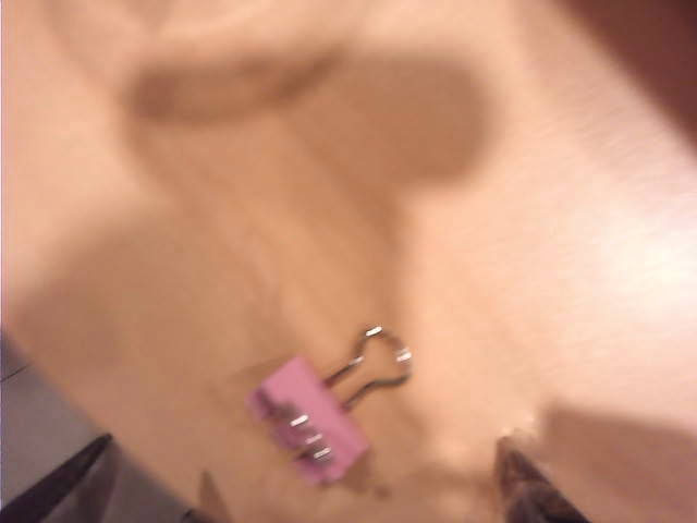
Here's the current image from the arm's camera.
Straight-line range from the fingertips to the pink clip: 19 mm.
